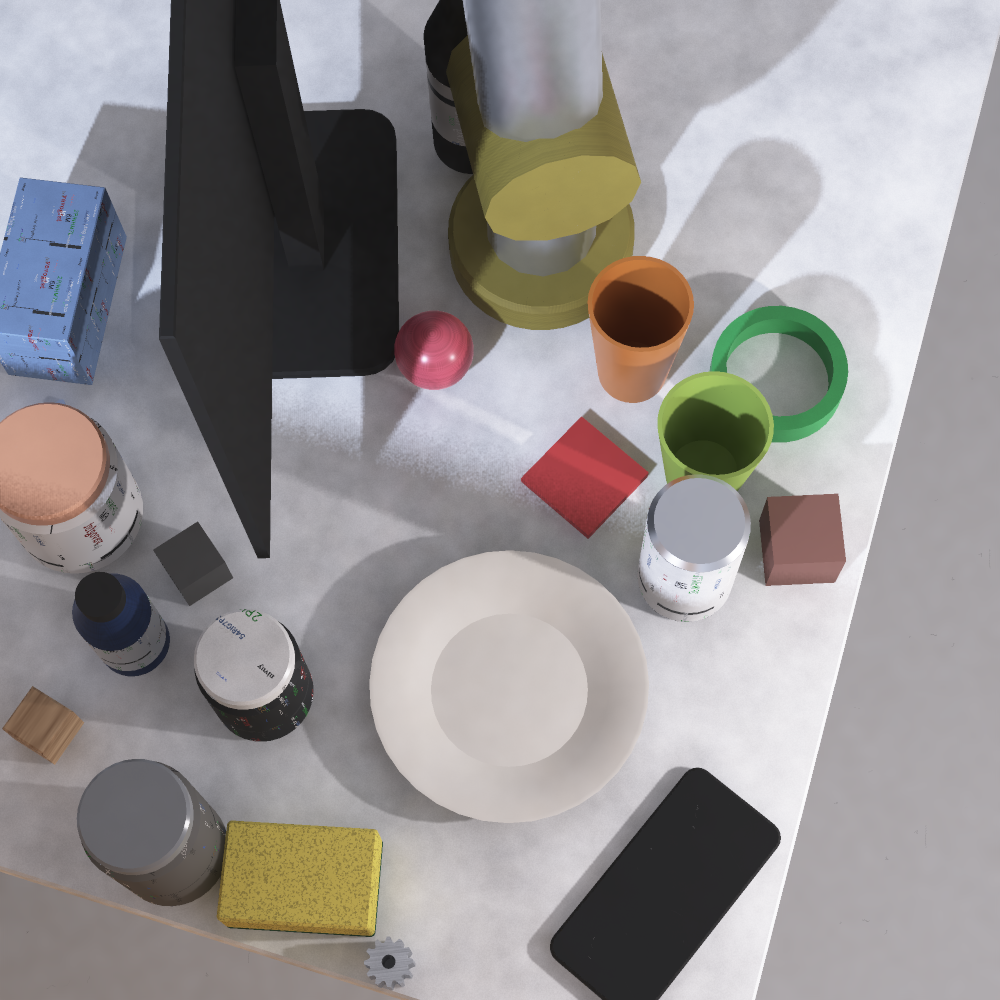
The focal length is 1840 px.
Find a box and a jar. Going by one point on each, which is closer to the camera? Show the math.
Box: pixel (57, 279), depth ≈ 128.7 cm
Jar: pixel (151, 832), depth ≈ 109.4 cm
Depths: 109.4 < 128.7
Closer: jar
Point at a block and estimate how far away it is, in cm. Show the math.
Location: (802, 539)
Opposite edges: (799, 495), (805, 583)
Span in the image = √((805 − 799)² + (583 − 495)²) = 88 px
Physical span ≈ 6.3 cm
Distance from the camera = focal length × physical span ÷ span in the image = 1840 × 6.3 ÷ 88 = 131.7 cm
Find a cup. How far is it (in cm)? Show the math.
Location: (714, 428)
Opposite edges: (657, 423), (772, 436)
Span in the image = √((772 − 657)² + (436 − 423)²) = 116 px
Physical span ≈ 7.7 cm
Distance from the camera = focal length × physical span ÷ span in the image = 1840 × 7.7 ÷ 116 = 122.1 cm
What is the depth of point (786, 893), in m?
2.098
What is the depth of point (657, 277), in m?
1.259
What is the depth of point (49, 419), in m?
1.213
